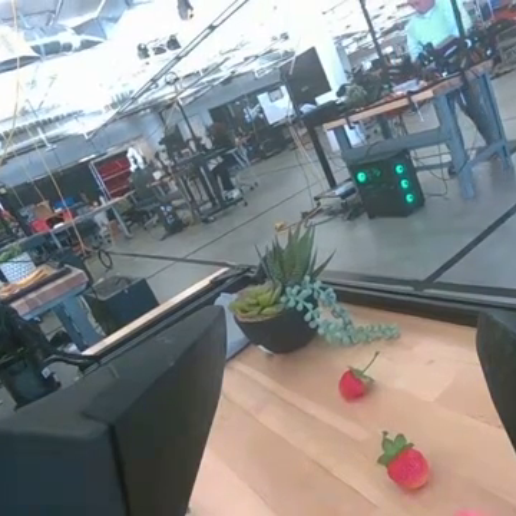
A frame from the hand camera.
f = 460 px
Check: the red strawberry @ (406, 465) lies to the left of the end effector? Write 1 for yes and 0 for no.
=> 0
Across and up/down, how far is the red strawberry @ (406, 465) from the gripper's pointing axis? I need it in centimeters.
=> 5.0 cm to the right, 18.5 cm down
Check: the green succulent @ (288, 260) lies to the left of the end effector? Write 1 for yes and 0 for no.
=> 1
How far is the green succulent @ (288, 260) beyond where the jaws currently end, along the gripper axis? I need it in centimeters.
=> 41.6 cm
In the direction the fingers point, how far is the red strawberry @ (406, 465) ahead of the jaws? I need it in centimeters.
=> 14.8 cm
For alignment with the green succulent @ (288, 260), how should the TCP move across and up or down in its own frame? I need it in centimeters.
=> 4.4 cm to the left, 13.7 cm down
